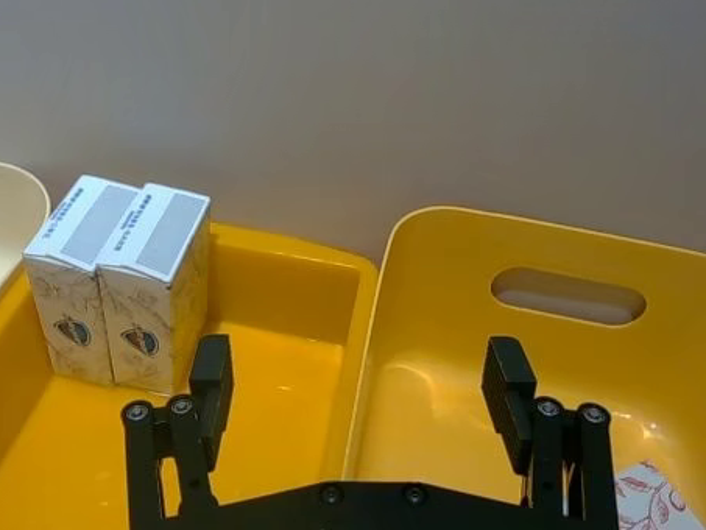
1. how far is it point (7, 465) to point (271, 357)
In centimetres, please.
14.9
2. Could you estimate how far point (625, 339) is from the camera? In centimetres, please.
34.4
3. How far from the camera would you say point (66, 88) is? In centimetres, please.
30.2
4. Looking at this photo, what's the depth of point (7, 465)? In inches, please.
12.0
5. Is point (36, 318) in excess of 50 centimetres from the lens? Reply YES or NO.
NO.
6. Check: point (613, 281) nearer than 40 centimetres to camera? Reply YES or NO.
YES.
